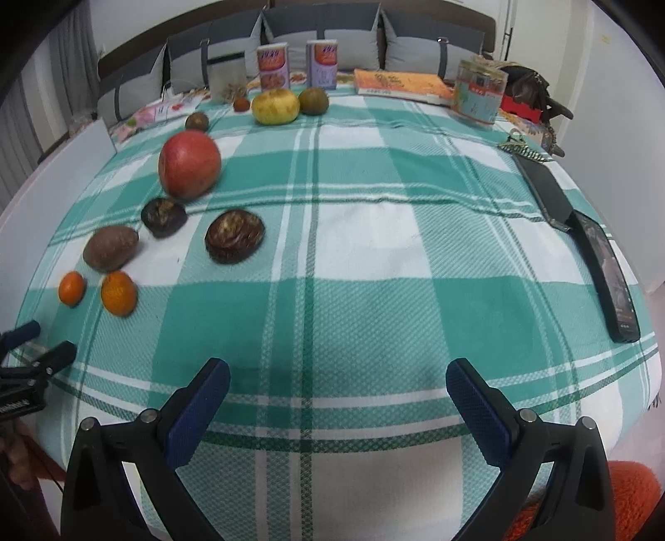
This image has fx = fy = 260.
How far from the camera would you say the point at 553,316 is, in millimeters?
141 millimeters
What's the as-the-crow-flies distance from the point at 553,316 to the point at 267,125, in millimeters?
400 millimeters
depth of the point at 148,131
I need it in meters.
0.378 meters
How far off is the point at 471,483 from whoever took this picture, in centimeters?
9.0 centimeters
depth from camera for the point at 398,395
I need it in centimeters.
12.1 centimeters
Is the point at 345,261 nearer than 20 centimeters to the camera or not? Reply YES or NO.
YES
